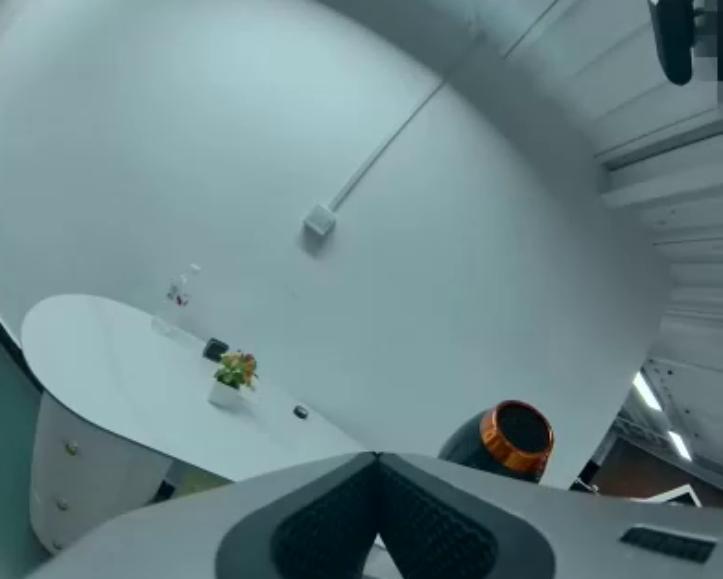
Question: distance camera the spot at [592, 96]
Answer: About 37.3 in

Question: Where along the depth axis is the spot at [611, 436], counting from the camera?
Answer: About 115.2 in

Question: What distance is there between the spot at [519, 445] and the spot at [360, 288]?
Answer: About 33.9 in

